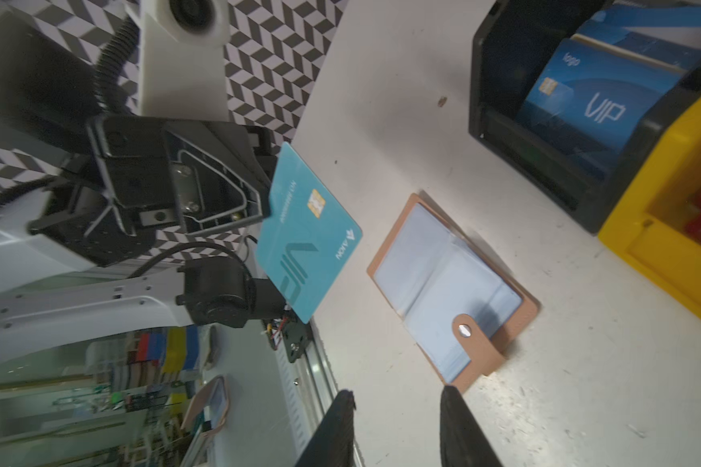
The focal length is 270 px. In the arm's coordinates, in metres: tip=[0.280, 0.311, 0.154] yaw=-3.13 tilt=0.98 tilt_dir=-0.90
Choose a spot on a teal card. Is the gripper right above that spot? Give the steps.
Teal card: at (307, 238)
Where the gripper would land: (513, 366)
Offset right in the image ≈ -0.051 m
Offset up in the image ≈ 0.067 m
Image right, in the arm's axes = (cos(yaw), sin(yaw)) = (cos(-3.13), sin(-3.13)) = (-1.000, -0.012)
Image up, in the arm's axes = (-sin(yaw), cos(yaw)) = (0.012, -1.000)
Move = offset right × image right + offset up × image up = -0.051 × (-1.000, -0.012) + 0.067 × (0.012, -1.000) = (0.052, -0.066) m
Goal = tip + move = (0.280, 0.311) + (0.052, -0.066) = (0.332, 0.245) m
Distance to move = √(0.052² + (-0.066)²) = 0.084 m
Lined up (within 0.02 m)? 0.084 ≥ 0.02, so no
